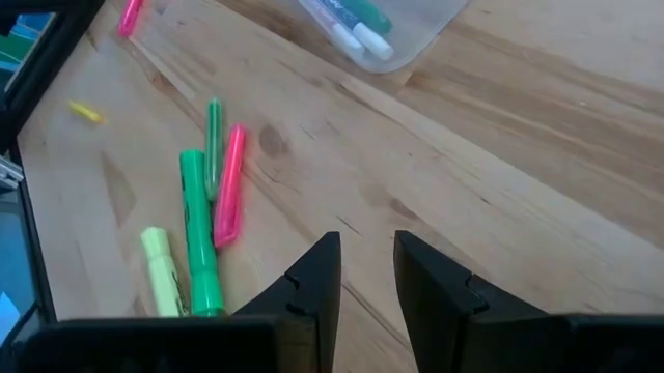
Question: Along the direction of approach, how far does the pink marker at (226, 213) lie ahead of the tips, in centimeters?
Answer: 10.2 cm more.

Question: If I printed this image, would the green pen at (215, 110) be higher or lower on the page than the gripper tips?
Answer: The green pen at (215, 110) is higher in the image.

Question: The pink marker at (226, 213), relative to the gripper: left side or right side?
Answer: Left, as far as I can tell.

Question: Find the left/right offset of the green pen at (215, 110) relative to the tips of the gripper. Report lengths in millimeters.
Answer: 106 mm left, roughly.

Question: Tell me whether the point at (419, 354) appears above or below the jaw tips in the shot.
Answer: In the shot, the point at (419, 354) is below the jaw tips.

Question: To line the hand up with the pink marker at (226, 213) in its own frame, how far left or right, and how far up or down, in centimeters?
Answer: Go 8.3 cm left and 3.8 cm down.

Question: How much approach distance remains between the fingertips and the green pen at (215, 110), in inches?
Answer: 6.6 in forward.

